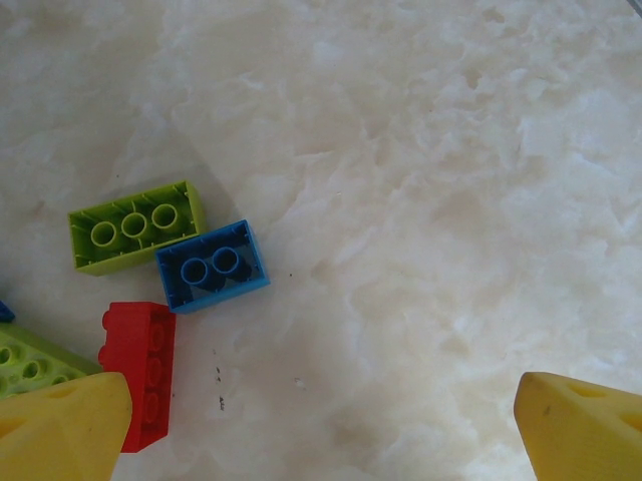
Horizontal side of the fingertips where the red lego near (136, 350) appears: left
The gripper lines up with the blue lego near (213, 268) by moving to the left.
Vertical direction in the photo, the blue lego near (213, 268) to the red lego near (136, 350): down.
